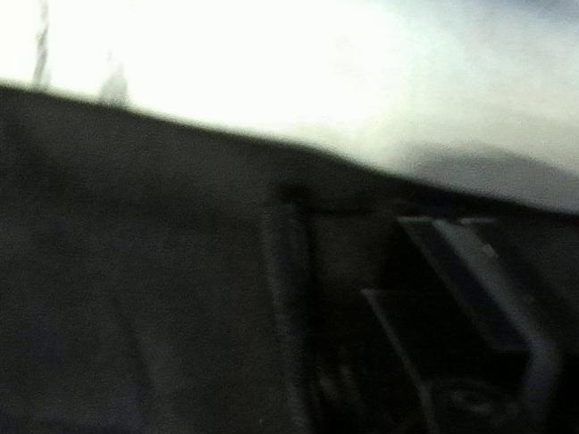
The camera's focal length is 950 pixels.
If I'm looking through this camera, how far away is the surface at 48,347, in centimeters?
Approximately 16.8 cm.
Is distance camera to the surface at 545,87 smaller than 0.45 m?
yes
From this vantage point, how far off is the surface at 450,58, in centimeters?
I'd estimate 22.7 cm.
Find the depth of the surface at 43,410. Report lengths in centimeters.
16.7 cm, roughly.
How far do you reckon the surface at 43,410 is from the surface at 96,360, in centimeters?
About 1.4 cm apart.
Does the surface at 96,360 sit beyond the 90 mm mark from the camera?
yes
